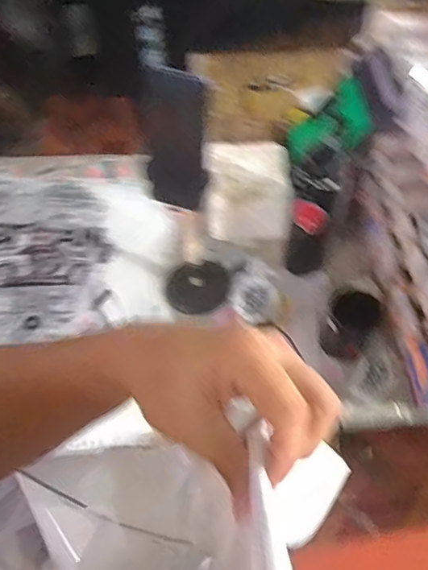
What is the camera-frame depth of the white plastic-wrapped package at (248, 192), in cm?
91.8
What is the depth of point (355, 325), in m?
0.765
